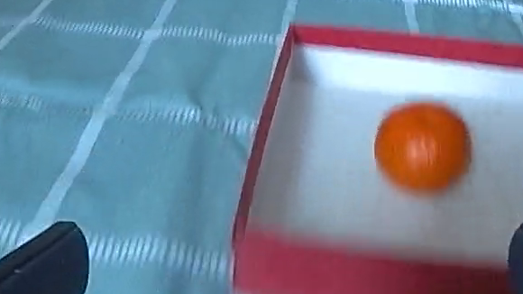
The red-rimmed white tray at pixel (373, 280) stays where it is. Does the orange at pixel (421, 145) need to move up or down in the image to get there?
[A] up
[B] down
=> B
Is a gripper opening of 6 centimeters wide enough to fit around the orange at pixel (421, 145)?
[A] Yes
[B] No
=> A
